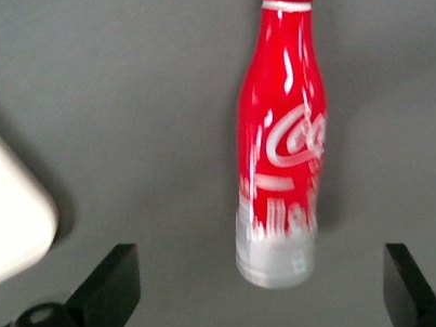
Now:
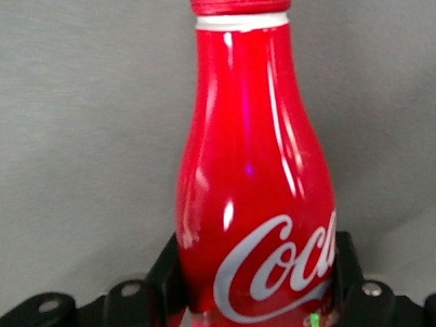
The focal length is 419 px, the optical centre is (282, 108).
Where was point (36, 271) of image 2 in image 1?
[108, 150]
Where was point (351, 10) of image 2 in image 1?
out of view
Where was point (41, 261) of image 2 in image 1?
[112, 144]
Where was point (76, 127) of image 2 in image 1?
[146, 54]
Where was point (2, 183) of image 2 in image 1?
[92, 89]
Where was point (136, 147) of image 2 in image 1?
[185, 71]
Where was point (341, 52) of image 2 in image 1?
[321, 20]
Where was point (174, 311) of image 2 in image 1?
on the gripper
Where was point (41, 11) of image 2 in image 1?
out of view
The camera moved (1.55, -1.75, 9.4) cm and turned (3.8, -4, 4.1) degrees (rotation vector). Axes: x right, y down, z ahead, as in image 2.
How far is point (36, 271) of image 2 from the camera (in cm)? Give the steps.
Match in image 1: (108, 150)
Lens distortion: small
Corrected for the turn = (108, 150) rotated by (-3.8, 4, -4.1) degrees = (144, 188)
Parallax in x = 144 − 36 = 108 px
Pixels from centre = 144 − 282 = -138 px
Depth = (focal length × move right − pixels from centre × move ahead) ÷ parallax = (419 × 1.55 − (-138) × 9.4) ÷ 108 = (649.45 − (-1297.2)) ÷ 108 = 1946.65 ÷ 108 = 18.0 cm
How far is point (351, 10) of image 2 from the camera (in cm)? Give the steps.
Match in image 1: out of view, so can't triangulate
Depth ≈ 15.2 cm
